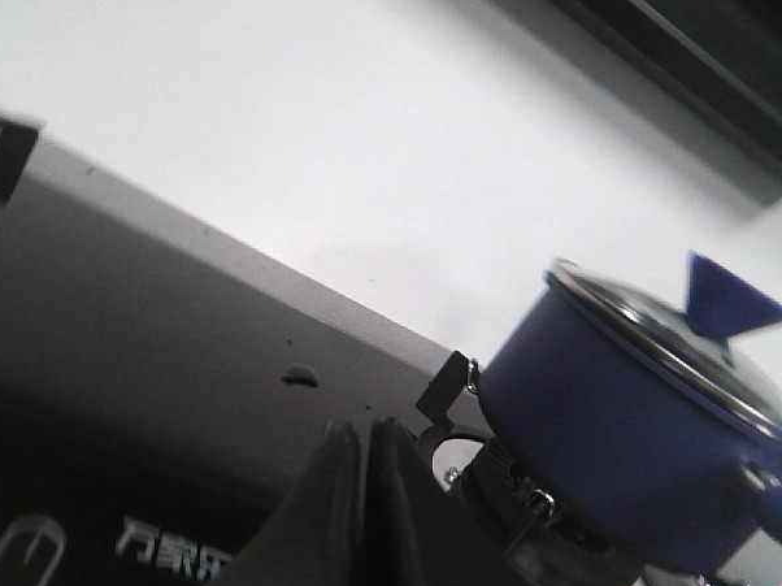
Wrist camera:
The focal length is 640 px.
What is the fingertip distance to the blue lid knob?
Answer:
27.4 cm
What is the fingertip distance to the pot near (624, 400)?
Answer:
21.1 cm
